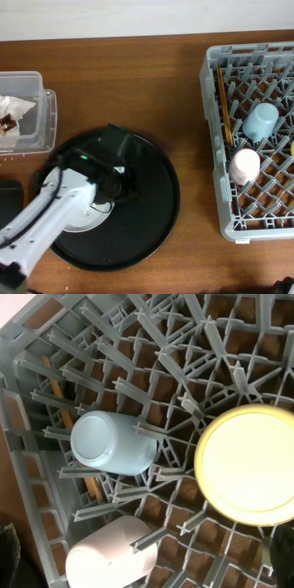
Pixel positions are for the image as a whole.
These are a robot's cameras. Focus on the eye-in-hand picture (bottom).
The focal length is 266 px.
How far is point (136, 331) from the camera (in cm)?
38.1
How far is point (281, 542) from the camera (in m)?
0.089
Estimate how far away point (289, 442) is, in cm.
21.0
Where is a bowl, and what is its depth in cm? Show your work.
Pixel: (261, 464)
Edges: (241, 523), (279, 407)
Apparent size = √((279 - 241)² + (523 - 407)²) = 122 px
True size ≈ 10.1 cm
Depth = focal length · true size / apparent size = 266 · 10.1 / 122 = 22.0 cm
